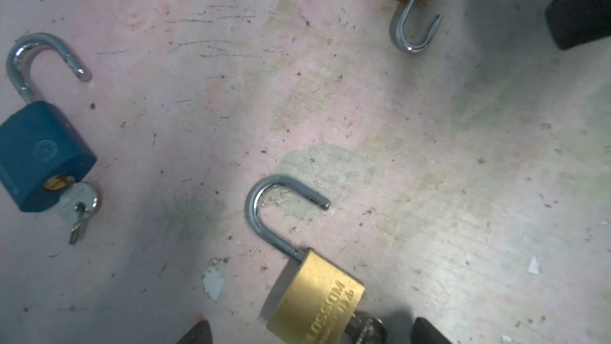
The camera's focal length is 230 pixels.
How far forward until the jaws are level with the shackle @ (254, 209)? 1.3 in
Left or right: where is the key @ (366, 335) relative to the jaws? Right
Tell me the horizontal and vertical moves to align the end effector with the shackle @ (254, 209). Left 1.0 in, up 1.4 in
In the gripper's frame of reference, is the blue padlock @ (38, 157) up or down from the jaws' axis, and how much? Up 2.2 in
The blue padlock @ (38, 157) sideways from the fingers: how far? Left 4.8 in
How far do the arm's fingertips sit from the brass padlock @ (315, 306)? 0.4 in
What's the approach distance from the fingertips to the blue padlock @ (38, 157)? 1.7 in
